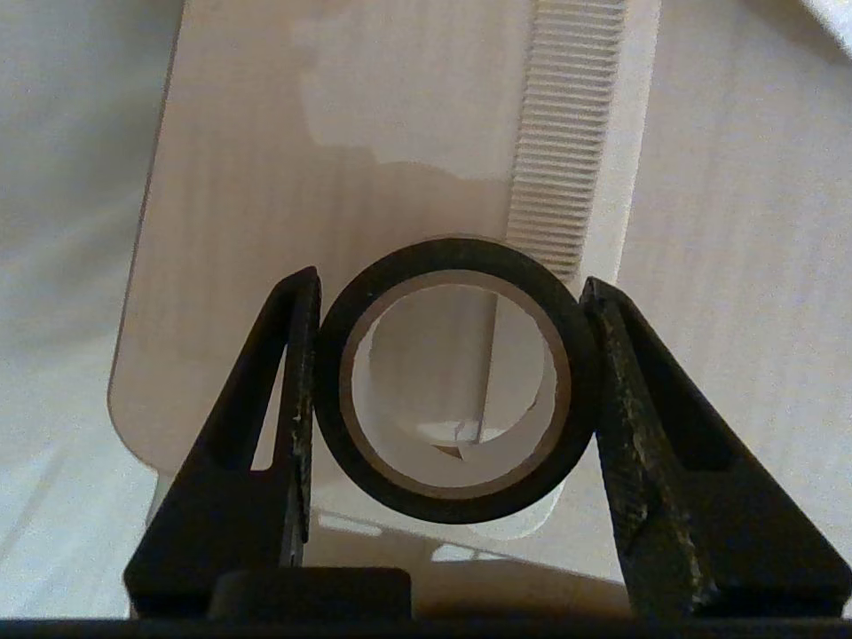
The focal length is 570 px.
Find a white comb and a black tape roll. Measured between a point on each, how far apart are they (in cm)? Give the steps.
White comb: at (548, 174), depth ≈ 13.3 cm
Black tape roll: at (465, 504), depth ≈ 11.5 cm
Difference in the image plane ≈ 7.5 cm
Depth difference = 13.3 − 11.5 = 1.8 cm
Straight-line distance = √(difference in the image plane² + depth difference²) = √(7.5² + 1.8²) = 7.7 cm
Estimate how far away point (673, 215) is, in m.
0.135
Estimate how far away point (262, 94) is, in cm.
13.1
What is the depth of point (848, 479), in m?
0.147
